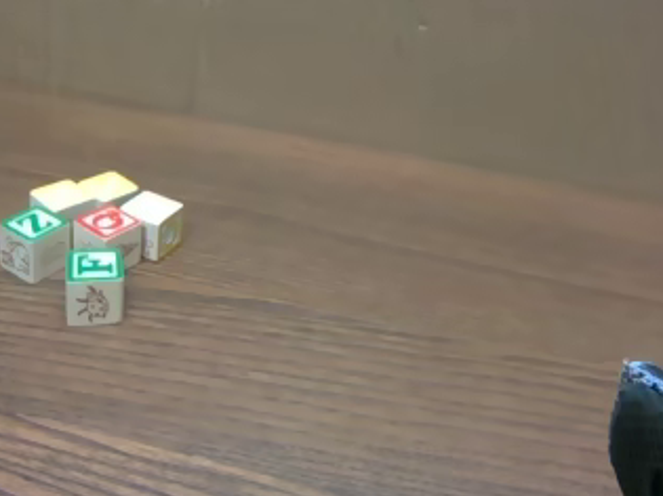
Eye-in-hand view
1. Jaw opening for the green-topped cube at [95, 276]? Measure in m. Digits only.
0.030
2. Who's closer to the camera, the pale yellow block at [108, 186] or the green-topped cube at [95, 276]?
green-topped cube
